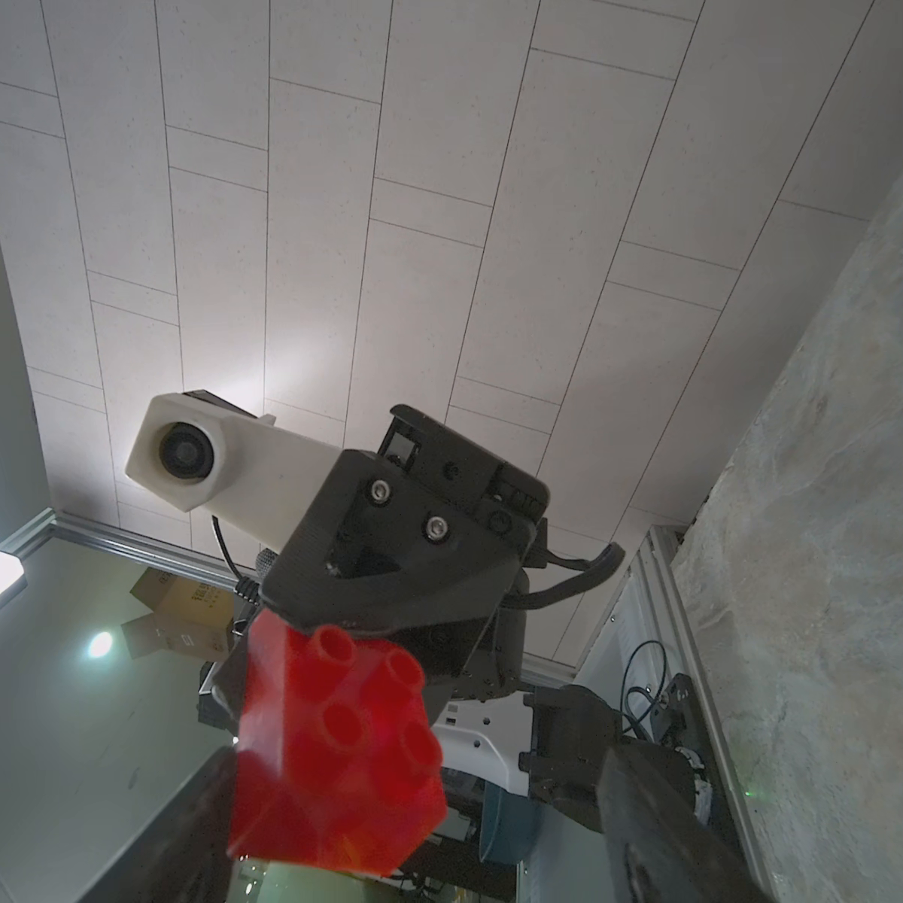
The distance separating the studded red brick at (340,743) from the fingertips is 18 mm.
